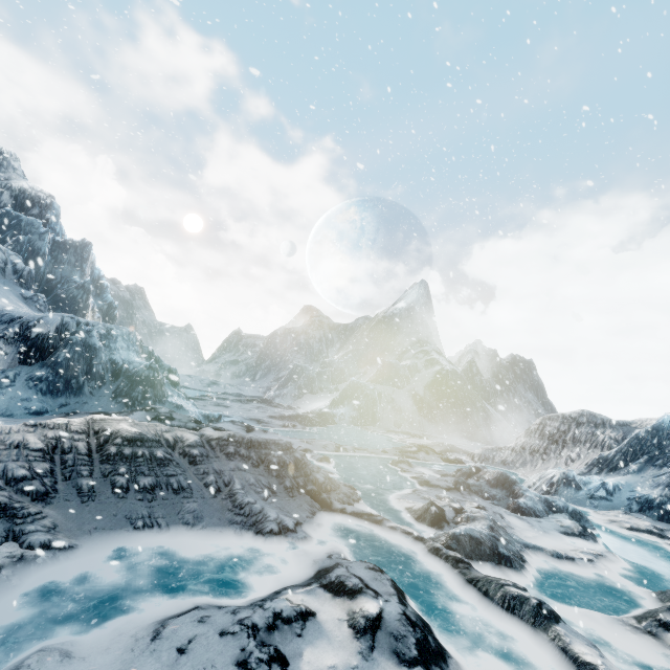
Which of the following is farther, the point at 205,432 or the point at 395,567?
the point at 205,432

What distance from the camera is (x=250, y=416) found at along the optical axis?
29.8 meters

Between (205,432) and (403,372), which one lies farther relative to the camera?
(403,372)

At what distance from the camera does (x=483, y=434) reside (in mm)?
45062

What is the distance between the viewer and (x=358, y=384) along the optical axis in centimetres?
4791

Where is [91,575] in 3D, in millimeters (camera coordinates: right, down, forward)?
(-3738, 3690, 5145)

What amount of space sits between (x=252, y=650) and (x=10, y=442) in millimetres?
6675

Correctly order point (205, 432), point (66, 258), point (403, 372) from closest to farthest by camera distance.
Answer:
point (205, 432), point (66, 258), point (403, 372)

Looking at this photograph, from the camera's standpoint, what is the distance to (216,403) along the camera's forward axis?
33.7 m

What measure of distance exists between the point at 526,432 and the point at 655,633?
931 inches

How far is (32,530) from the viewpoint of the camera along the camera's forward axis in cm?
536

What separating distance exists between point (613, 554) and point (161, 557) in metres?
11.8

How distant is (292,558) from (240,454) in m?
3.89

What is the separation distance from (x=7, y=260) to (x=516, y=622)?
37.6 m

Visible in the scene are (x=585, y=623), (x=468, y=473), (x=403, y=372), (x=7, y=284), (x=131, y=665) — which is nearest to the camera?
(x=131, y=665)

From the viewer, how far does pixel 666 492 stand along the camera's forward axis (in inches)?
604

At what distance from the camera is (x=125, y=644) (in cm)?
378

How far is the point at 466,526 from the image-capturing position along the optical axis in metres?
8.54

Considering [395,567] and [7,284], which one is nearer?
[395,567]

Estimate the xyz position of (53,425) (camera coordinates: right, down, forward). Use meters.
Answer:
(-6.54, 2.11, 7.79)

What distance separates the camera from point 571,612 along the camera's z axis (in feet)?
20.4

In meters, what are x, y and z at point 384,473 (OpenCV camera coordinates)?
(2.53, 7.06, 17.06)

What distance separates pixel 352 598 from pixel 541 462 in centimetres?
2463
